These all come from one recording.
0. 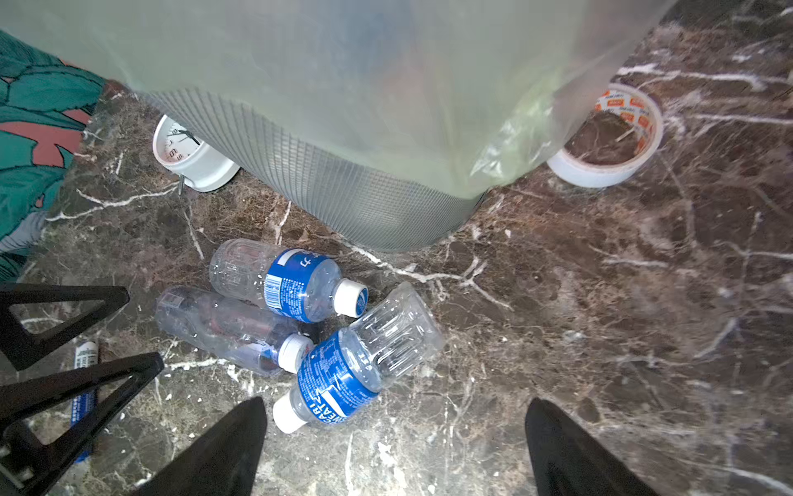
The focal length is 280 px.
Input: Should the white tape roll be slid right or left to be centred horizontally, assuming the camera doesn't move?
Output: Left
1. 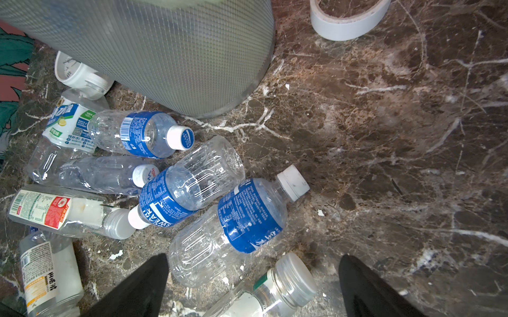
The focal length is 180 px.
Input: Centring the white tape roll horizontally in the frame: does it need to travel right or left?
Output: Left
